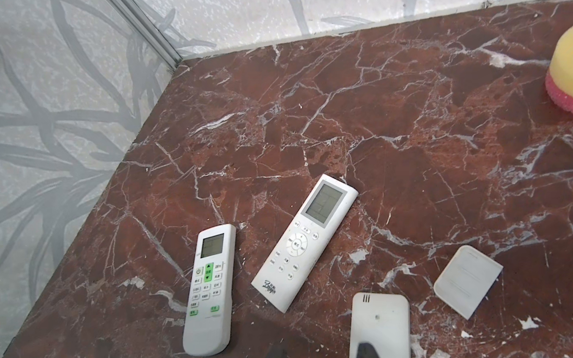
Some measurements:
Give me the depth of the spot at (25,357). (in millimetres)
482
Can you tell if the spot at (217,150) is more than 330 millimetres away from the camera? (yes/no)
yes
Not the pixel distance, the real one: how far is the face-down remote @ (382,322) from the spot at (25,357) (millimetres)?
561
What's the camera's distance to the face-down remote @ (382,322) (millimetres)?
250
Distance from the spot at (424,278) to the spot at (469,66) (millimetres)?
271
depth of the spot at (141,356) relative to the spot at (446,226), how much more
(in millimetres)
100
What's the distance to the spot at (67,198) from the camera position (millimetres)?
647
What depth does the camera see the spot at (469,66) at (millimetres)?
359
